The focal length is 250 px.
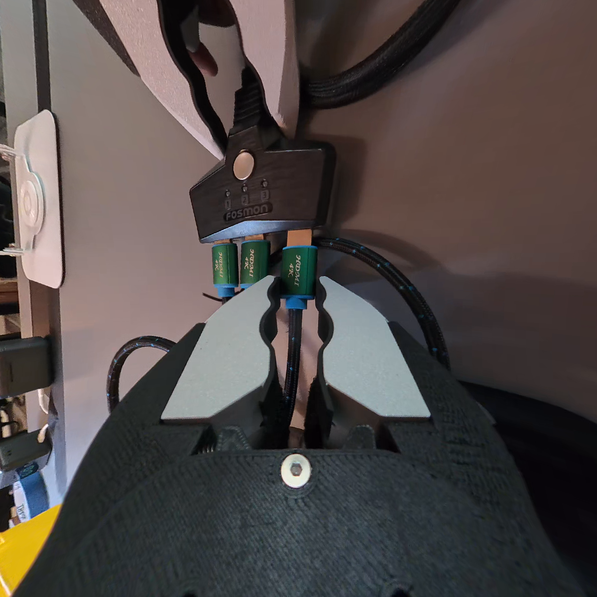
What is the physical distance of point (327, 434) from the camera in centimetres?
12.7

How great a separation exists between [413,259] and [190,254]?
0.552ft

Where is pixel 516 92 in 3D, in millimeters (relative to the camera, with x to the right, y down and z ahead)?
(86, -81, 98)

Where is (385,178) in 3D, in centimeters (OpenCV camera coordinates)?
(4.3, -6.0, 12.5)

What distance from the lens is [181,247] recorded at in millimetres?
211

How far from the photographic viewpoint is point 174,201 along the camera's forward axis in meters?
0.211

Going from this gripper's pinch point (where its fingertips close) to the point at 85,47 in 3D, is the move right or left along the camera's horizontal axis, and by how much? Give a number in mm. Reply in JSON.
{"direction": "left", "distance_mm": 223}

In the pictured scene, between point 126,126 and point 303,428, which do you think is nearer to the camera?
point 303,428

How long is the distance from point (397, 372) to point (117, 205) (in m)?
0.305

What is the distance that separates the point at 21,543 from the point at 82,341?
7.75 inches

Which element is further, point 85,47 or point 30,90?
point 30,90

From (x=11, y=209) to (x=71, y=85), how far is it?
4.565 feet

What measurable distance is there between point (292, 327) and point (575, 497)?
0.119m

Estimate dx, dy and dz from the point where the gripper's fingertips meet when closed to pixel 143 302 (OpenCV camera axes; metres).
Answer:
(-0.152, 0.013, 0.103)

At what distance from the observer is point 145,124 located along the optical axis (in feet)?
0.728

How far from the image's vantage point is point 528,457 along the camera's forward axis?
0.297 ft

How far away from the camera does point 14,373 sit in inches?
14.01

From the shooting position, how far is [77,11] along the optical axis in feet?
0.871

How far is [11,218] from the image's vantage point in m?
1.157

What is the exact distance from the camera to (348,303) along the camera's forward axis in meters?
0.103

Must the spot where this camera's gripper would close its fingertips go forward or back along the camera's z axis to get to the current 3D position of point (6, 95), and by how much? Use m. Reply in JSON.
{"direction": "forward", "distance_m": 0.258}

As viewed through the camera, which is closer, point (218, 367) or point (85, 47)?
point (218, 367)

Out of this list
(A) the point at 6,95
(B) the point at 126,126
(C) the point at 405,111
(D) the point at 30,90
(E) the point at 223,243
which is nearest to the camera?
(C) the point at 405,111

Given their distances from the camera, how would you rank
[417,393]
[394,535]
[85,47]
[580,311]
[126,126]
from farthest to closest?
1. [85,47]
2. [126,126]
3. [580,311]
4. [417,393]
5. [394,535]

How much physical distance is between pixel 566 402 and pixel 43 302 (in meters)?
0.585

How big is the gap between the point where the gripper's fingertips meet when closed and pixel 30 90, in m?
0.505

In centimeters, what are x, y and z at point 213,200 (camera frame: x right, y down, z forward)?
(-5.1, -5.9, 15.2)
